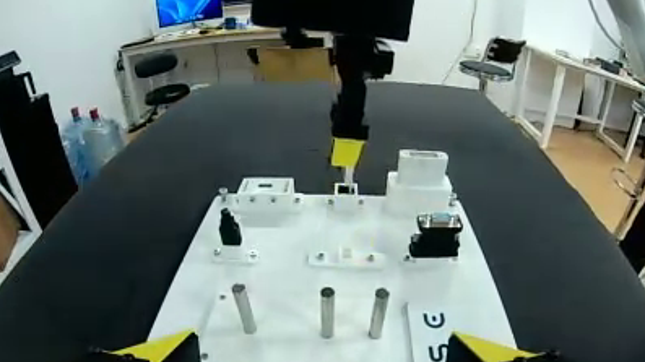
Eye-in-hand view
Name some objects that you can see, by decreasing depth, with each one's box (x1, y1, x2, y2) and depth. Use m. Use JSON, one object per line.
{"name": "black chair", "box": [135, 52, 190, 127], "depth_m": 1.924}
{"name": "black chair", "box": [458, 37, 526, 93], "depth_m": 1.739}
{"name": "metal peg", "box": [320, 287, 335, 339], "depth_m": 0.191}
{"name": "metal peg", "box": [232, 284, 257, 334], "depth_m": 0.187}
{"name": "metal peg", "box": [369, 287, 390, 339], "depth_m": 0.186}

